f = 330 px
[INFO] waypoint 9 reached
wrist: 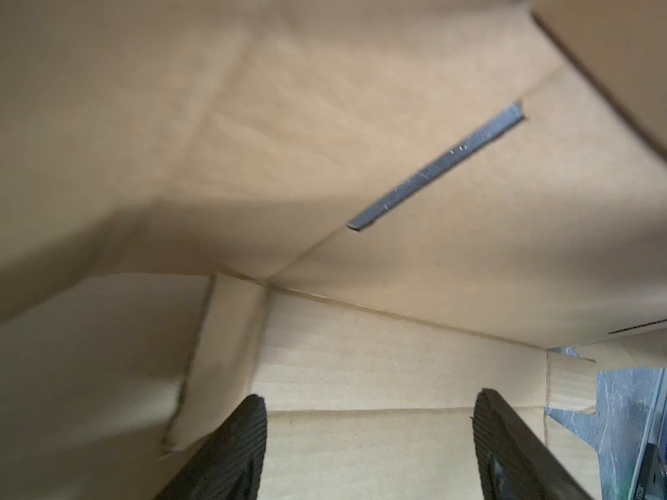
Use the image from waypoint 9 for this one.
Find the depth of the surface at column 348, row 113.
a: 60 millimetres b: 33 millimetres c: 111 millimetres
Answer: a
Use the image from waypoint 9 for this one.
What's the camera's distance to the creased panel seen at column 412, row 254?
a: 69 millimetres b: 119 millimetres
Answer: b
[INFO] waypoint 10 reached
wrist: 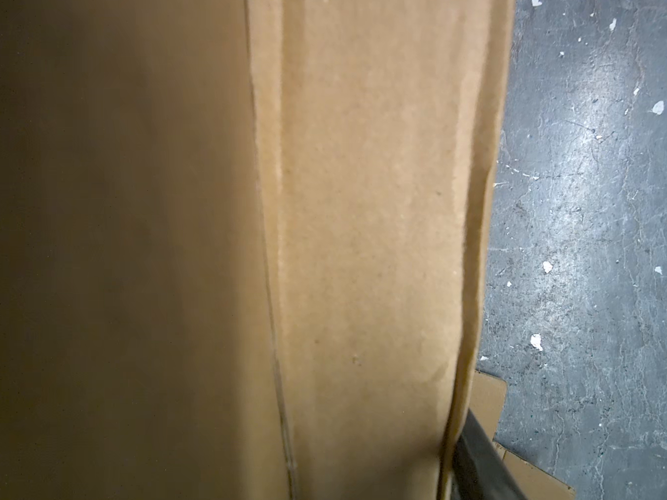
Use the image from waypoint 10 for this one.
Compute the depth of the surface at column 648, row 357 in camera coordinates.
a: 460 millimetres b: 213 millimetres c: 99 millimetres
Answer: b
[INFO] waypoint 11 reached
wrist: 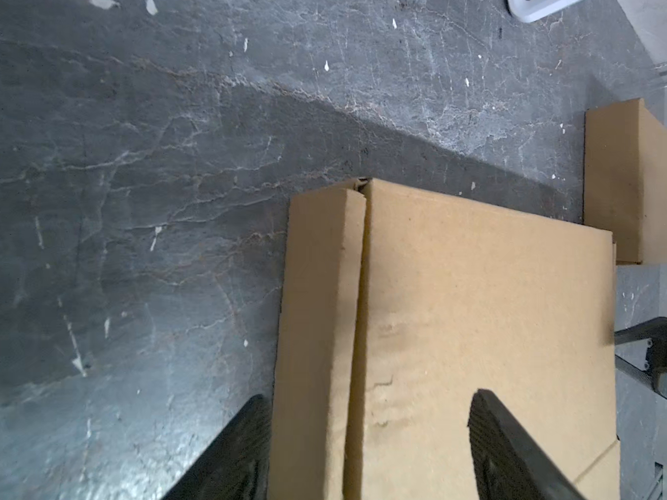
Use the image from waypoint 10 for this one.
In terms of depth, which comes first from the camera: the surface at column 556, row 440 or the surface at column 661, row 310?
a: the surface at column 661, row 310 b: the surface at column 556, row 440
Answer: a
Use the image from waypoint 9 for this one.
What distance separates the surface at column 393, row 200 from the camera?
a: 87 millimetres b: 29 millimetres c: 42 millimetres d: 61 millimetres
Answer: a
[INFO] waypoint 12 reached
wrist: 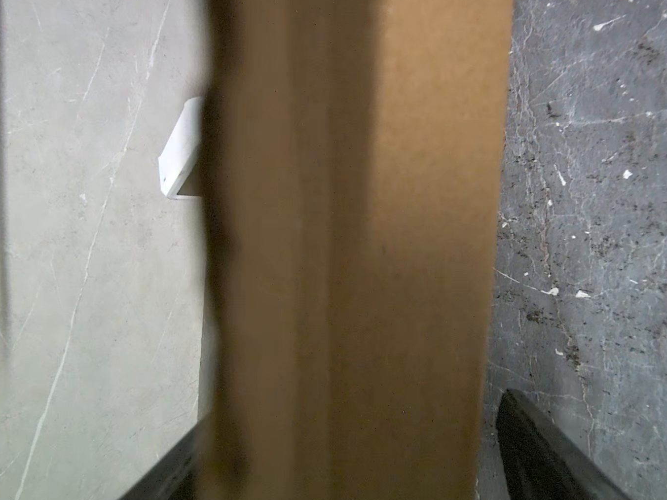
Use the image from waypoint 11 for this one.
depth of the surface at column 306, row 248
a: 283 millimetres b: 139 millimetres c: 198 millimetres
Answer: b
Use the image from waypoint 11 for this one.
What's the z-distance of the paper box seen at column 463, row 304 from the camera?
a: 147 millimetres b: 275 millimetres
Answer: a
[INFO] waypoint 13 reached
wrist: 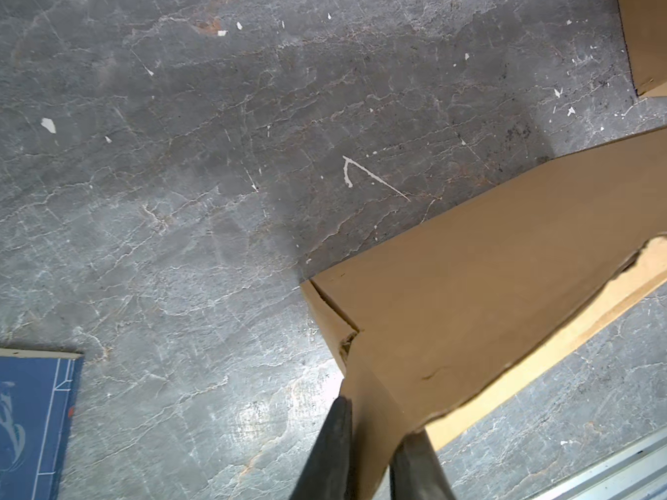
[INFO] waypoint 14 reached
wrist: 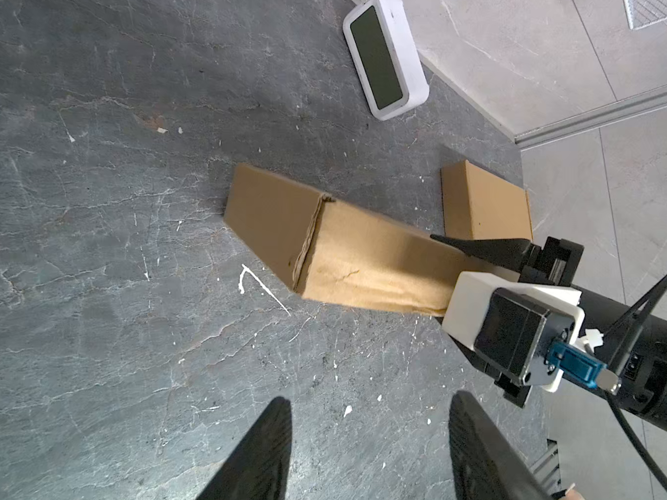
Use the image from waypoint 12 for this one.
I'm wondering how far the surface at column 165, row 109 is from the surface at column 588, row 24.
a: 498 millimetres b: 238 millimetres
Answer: a
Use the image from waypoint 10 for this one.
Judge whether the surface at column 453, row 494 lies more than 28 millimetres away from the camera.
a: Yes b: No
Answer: a
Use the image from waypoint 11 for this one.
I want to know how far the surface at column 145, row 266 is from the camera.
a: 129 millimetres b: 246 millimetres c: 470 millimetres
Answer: a
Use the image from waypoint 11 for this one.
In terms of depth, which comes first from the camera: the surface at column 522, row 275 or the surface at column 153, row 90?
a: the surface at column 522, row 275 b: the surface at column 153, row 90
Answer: b
